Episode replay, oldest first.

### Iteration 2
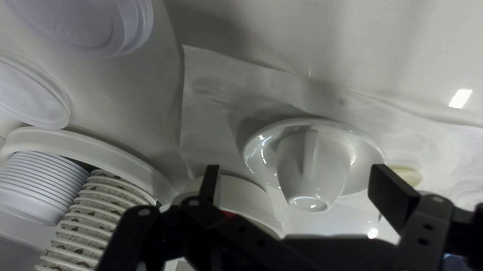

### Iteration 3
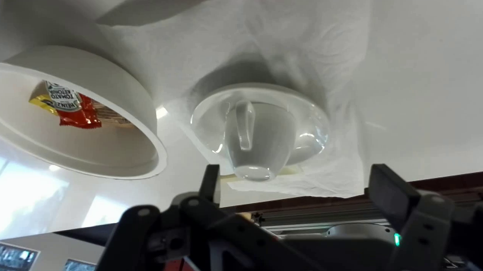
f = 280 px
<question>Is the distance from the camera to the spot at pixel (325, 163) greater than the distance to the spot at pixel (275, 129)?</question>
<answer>Yes.</answer>
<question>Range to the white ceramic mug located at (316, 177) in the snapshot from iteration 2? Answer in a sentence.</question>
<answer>The camera is 20.8 centimeters from the white ceramic mug located at (316, 177) in the snapshot from iteration 2.</answer>
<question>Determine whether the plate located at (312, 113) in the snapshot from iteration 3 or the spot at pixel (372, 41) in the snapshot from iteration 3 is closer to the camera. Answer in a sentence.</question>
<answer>Pretty sure it's the spot at pixel (372, 41) in the snapshot from iteration 3.</answer>
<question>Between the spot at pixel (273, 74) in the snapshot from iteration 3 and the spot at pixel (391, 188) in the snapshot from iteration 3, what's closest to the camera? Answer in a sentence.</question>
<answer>The nearer one is the spot at pixel (391, 188) in the snapshot from iteration 3.</answer>
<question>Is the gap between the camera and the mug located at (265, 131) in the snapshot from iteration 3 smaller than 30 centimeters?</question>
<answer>Yes.</answer>
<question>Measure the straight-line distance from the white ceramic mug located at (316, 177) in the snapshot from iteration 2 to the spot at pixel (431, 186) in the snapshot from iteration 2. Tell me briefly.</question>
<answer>Around 12.4 centimeters, point to point.</answer>
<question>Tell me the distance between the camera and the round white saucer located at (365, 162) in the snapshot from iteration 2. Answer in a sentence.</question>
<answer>I'd say 23.1 centimeters.</answer>
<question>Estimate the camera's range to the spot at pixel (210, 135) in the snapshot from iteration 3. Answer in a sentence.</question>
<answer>It's 25.5 centimeters away.</answer>
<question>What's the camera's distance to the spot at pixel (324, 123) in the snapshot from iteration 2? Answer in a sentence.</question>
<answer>It's about 20.0 centimeters away.</answer>
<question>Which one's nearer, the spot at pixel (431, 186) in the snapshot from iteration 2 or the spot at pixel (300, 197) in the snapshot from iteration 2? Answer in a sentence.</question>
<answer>That's the spot at pixel (300, 197) in the snapshot from iteration 2.</answer>
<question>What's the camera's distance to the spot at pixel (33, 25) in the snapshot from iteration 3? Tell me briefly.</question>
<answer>About 19.2 centimeters.</answer>
